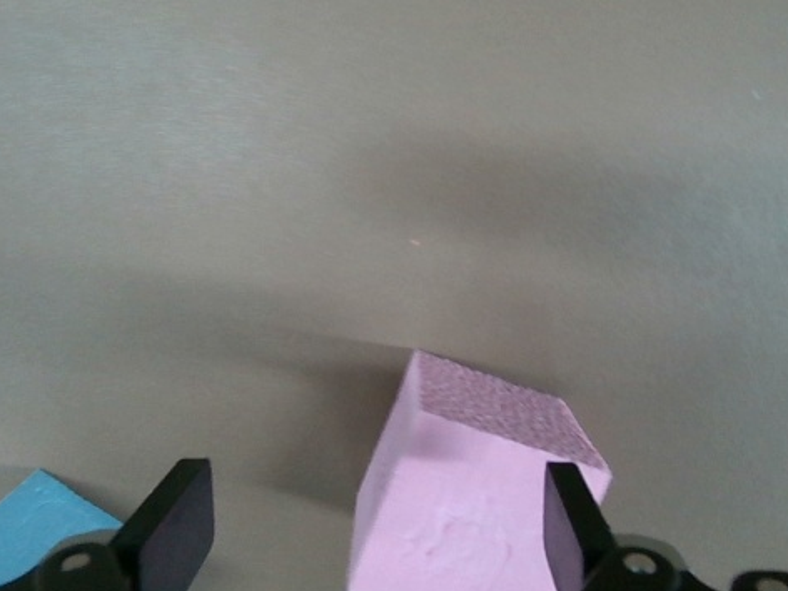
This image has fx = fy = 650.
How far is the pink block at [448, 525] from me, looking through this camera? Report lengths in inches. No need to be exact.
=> Looks like 7in.
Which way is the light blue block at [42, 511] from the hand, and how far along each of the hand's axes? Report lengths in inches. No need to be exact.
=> Roughly 5in left, 1in down and 2in forward.
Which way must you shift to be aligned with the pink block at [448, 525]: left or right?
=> right
